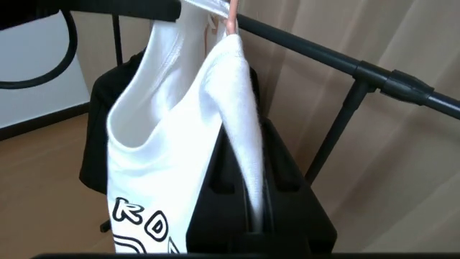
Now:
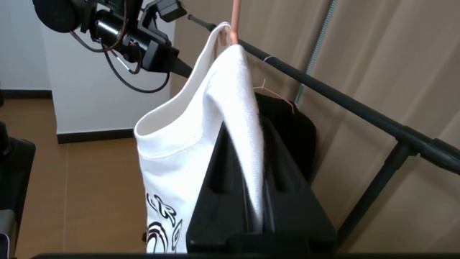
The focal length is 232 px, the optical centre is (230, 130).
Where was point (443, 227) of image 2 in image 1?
[383, 145]
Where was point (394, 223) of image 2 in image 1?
[342, 151]
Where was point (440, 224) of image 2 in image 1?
[380, 143]
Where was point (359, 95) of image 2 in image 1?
[295, 28]
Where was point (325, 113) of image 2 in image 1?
[263, 54]
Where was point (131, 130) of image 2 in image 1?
[39, 116]
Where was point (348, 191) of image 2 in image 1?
[298, 131]
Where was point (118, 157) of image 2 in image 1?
[34, 153]
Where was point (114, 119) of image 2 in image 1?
[10, 109]
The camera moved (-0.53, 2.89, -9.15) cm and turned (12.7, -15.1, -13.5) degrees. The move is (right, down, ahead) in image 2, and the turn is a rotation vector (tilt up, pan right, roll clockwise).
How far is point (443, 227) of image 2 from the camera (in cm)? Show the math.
Match in image 1: (383, 145)
Lens distortion: small
With the camera's turn undone = (383, 145) rotated by (-12.7, 15.1, 13.5) degrees = (490, 267)
Shift in x = 490 − 443 = 47 px
Pixels from centre = 490 − 230 = 260 px
Depth = (focal length × move right − pixels from centre × move ahead) / shift = (232 × (-0.53) − 260 × (-9.15)) / 47 = (-122.96 − (-2379)) / 47 = 2256.04 / 47 = 48.0 cm
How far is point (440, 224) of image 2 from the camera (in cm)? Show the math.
Match in image 1: (380, 143)
Lens distortion: small
With the camera's turn undone = (380, 143) rotated by (-12.7, 15.1, 13.5) degrees = (485, 263)
Shift in x = 485 − 440 = 45 px
Pixels from centre = 485 − 230 = 255 px
Depth = (focal length × move right − pixels from centre × move ahead) / shift = (232 × (-0.53) − 255 × (-9.15)) / 45 = (-122.96 − (-2333.25)) / 45 = 2210.29 / 45 = 49.1 cm
